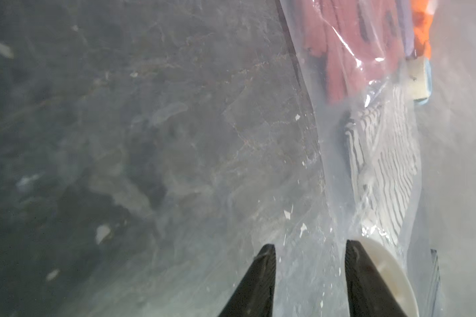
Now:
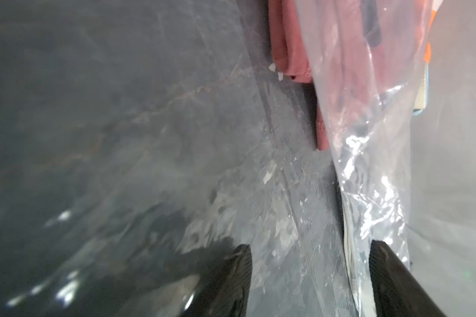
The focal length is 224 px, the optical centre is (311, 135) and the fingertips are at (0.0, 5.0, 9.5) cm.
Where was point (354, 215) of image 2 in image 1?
[358, 158]
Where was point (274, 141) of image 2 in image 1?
[302, 96]
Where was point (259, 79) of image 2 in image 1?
[293, 60]
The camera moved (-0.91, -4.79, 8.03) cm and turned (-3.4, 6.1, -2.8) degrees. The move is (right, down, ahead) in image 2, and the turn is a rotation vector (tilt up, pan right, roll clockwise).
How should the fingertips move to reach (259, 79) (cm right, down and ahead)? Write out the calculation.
Match in image 1: (293, 60)
Lens distortion: small, but non-square pixels can throw off triangulation
Depth ≈ 10.8 cm
Right of the camera ≈ -2.5 cm
Down from the camera ≈ -2.5 cm
Offset = (right, down, depth) - fingertips = (-2.5, -2.5, 10.8) - (0.0, 5.0, 9.5) = (-2.5, -7.5, 1.3) cm
Would the fingertips close on that exact spot? no
